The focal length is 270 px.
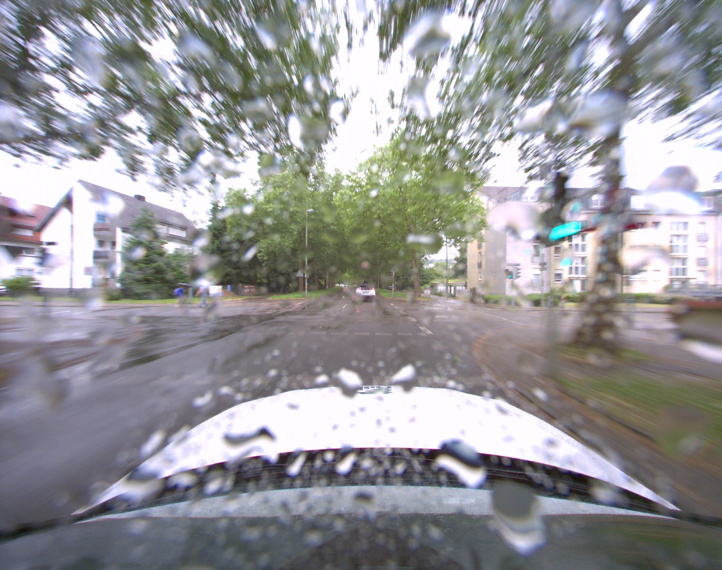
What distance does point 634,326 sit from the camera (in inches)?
424

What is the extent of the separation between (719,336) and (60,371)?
55.6 feet

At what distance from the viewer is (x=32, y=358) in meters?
5.44

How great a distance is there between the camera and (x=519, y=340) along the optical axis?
24.7 ft

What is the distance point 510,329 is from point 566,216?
6968mm

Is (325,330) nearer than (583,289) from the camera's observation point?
Yes

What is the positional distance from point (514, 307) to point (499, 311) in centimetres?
349

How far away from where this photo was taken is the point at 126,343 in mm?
7172

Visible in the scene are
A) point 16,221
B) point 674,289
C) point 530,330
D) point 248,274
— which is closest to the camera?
point 16,221

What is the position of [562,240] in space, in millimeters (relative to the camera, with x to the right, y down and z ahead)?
(3113, -670, 4286)

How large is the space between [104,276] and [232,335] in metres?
32.4

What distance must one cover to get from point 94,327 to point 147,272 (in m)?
21.0

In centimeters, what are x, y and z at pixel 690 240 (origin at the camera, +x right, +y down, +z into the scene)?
(3635, -473, 3028)

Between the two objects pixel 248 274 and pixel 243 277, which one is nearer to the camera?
pixel 243 277

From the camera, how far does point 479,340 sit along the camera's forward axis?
783cm

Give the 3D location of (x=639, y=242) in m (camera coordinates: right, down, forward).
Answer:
(30.57, -4.51, 30.17)

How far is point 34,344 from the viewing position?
6476 mm

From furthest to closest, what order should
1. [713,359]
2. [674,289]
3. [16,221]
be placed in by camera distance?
[674,289] > [713,359] > [16,221]

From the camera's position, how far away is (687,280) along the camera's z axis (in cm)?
3041

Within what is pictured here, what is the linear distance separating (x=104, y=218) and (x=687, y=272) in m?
64.8

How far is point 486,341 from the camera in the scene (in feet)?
25.2

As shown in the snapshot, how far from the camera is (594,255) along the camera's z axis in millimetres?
30088
